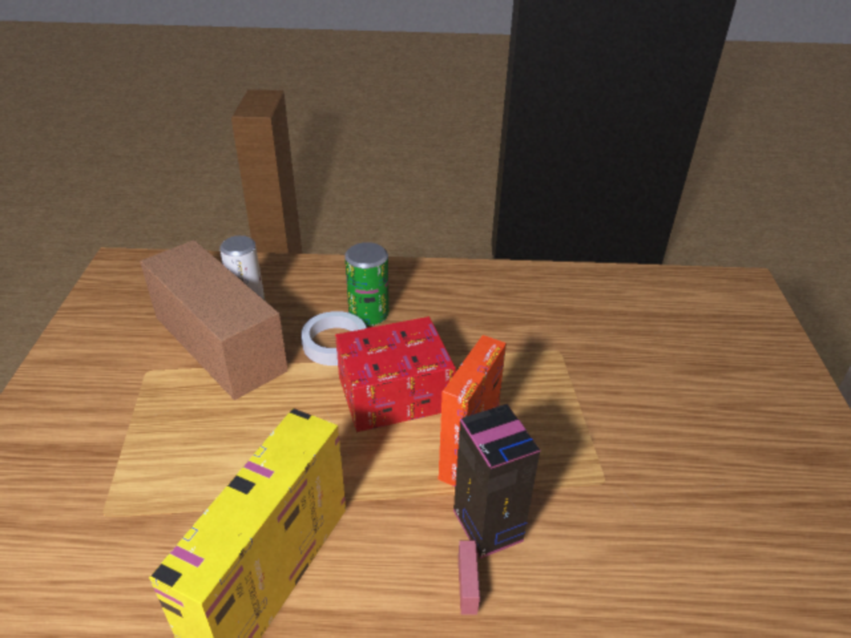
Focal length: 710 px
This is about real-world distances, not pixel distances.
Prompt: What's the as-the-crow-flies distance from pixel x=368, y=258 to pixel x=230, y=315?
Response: 224 mm

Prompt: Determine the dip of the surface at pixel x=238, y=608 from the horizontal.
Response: 90°

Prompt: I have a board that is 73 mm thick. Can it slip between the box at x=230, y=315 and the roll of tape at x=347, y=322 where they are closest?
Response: no

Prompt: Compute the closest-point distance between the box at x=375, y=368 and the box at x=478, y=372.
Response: 36 mm

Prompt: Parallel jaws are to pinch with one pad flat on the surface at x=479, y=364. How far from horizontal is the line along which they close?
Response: 90°

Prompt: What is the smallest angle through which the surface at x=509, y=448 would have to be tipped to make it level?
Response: 0°

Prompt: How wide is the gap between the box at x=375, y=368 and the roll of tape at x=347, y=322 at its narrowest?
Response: 25 mm

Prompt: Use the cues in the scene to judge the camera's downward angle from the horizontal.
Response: 40°

